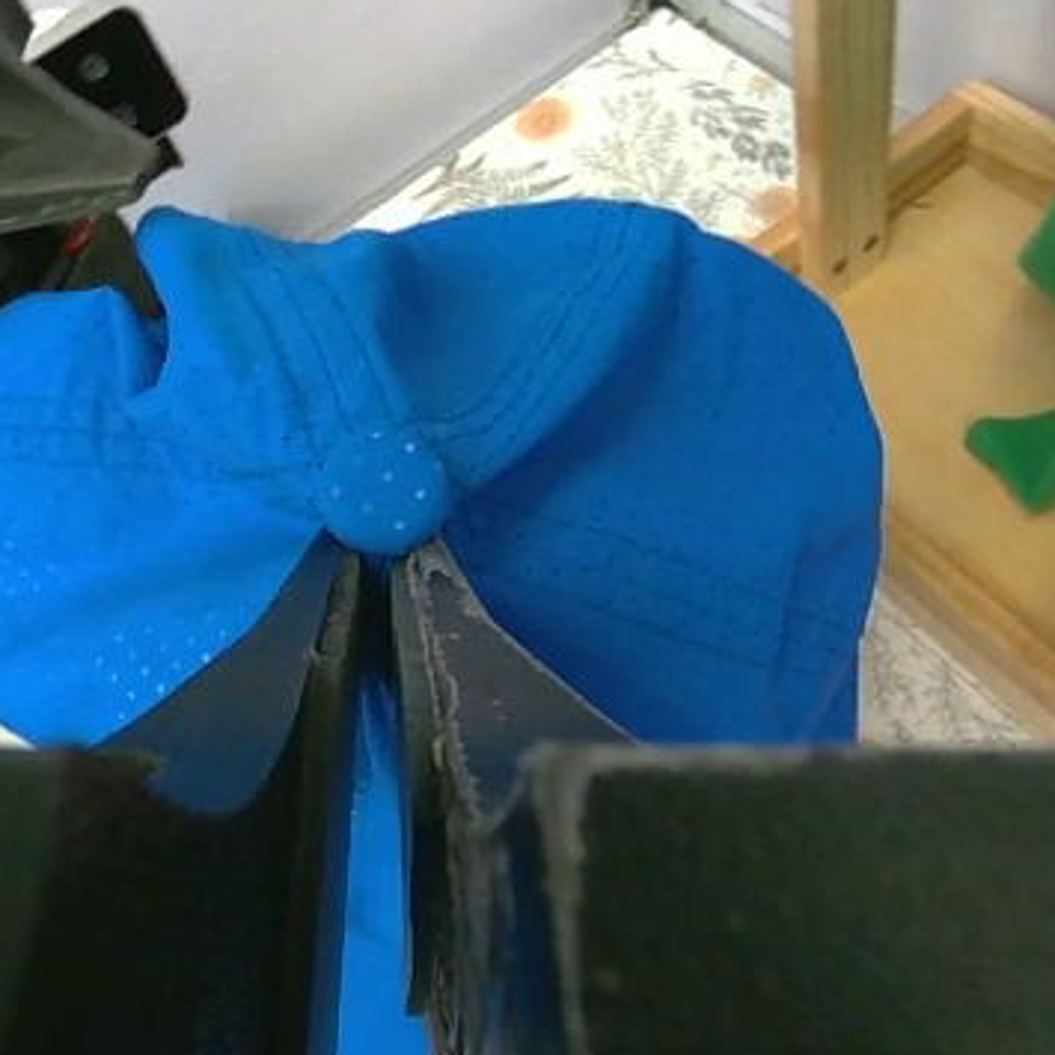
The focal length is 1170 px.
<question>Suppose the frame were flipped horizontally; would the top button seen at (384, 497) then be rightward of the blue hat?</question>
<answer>yes</answer>
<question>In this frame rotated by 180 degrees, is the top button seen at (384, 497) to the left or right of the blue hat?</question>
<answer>right</answer>
